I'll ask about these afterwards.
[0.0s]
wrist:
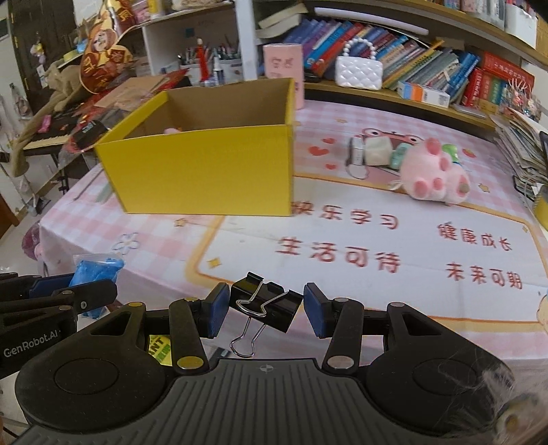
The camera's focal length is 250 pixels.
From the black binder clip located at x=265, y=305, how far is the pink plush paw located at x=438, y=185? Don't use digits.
twenty-eight centimetres
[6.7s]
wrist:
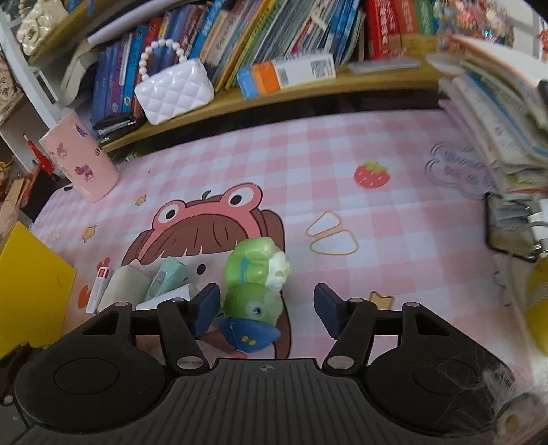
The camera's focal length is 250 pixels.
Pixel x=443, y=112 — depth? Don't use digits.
twenty-eight centimetres
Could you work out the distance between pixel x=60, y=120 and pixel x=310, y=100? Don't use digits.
forty-one centimetres
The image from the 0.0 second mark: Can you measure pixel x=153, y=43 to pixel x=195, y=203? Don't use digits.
eighty-one centimetres
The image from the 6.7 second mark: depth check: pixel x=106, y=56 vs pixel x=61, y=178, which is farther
pixel x=61, y=178
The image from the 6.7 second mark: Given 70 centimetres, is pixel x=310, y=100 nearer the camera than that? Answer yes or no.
yes
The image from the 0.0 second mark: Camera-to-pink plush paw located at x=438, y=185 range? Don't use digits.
twenty-seven centimetres
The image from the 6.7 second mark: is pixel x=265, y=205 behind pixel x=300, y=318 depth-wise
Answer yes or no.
yes
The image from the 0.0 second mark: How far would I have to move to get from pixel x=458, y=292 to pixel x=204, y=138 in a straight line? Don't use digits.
thirty-one centimetres
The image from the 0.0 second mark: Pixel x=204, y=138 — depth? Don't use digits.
twenty-four centimetres
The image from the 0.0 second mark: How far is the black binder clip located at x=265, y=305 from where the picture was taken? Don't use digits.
fourteen centimetres
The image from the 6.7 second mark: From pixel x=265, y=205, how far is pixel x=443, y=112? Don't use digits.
thirty centimetres
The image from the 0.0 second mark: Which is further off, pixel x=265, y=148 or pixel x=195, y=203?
pixel x=195, y=203
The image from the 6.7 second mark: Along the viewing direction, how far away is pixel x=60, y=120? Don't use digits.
twenty-nine centimetres
